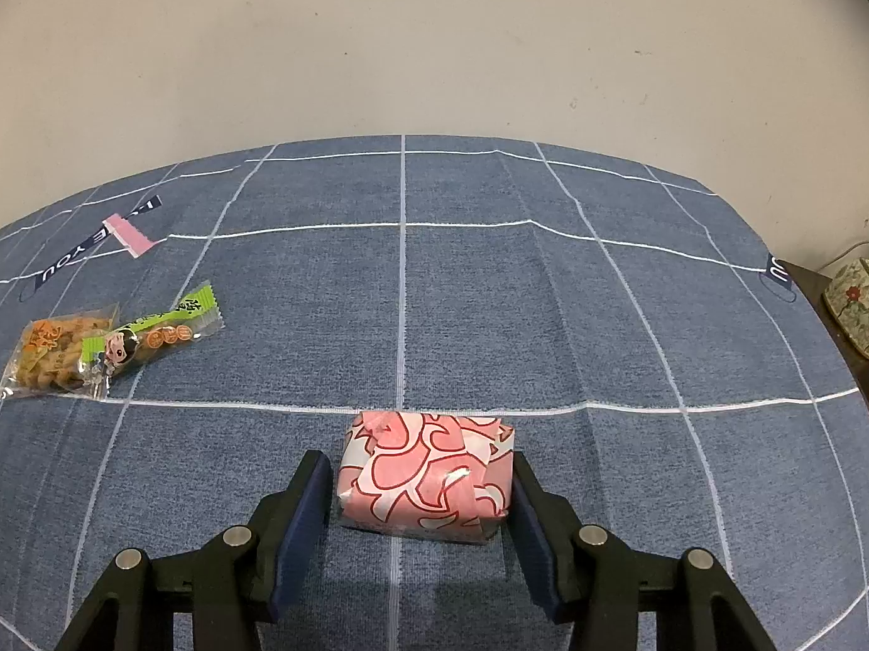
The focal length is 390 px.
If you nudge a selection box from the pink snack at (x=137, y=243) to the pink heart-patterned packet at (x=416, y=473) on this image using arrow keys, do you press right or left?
right
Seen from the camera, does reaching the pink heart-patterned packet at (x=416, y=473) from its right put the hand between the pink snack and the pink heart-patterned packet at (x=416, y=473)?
no
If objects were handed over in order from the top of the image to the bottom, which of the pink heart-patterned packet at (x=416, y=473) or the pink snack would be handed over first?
the pink snack
